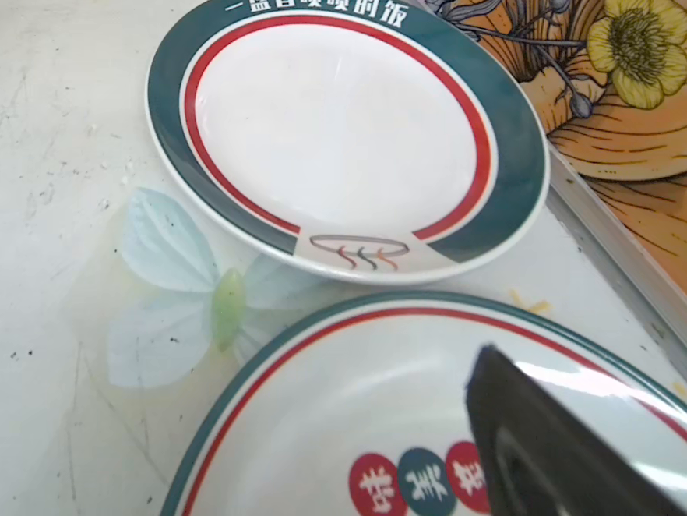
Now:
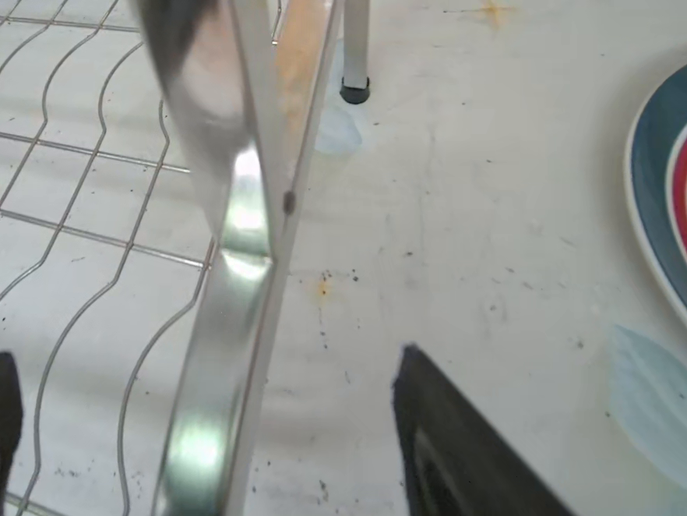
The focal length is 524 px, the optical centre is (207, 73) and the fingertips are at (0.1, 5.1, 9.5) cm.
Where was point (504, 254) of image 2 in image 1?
[62, 153]
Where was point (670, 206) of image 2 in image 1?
[182, 94]
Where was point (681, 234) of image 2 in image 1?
[185, 111]
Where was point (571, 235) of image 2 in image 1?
[119, 131]
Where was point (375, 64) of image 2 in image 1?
out of view
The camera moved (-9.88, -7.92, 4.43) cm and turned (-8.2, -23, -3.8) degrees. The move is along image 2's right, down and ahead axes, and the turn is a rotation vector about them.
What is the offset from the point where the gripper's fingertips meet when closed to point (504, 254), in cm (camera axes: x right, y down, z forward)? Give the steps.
In image 1: (62, 153)
Lens distortion: small
With the camera's turn undone = (62, 153) rotated by (8.2, 23, 3.8) degrees = (275, 73)
Disparity in x = 275 - 504 = -229 px
Pixels from centre = 275 - 207 = 68 px
Depth = (focal length * move right - pixels from centre * move ahead) / disparity = (524 * (-9.88) - 68 * 4.43) / (-229) = (-5177.12 - 301.24) / (-229) = -5478.36 / (-229) = 23.9 cm
Right of the camera: about 13.6 cm
Down from the camera: about 7.7 cm
Offset = (right, down, depth) - fingertips = (13.6, 7.7, 23.9) - (0.1, 5.1, 9.5) = (13.5, 2.6, 14.4) cm
Between the fingers? no
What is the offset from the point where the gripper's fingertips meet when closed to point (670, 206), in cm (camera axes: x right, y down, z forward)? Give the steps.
In image 1: (182, 94)
Lens distortion: small
With the camera's turn undone = (182, 94) rotated by (8.2, 23, 3.8) degrees = (402, 22)
Disparity in x = 402 - 670 = -268 px
Pixels from centre = 402 - 207 = 195 px
Depth = (focal length * move right - pixels from centre * move ahead) / disparity = (524 * (-9.88) - 195 * 4.43) / (-268) = (-5177.12 - 863.85) / (-268) = -6040.97 / (-268) = 22.5 cm
Right of the camera: about 20.0 cm
Down from the camera: about 5.3 cm
Offset = (right, down, depth) - fingertips = (20.0, 5.3, 22.5) - (0.1, 5.1, 9.5) = (19.9, 0.2, 13.0) cm
Between the fingers? no
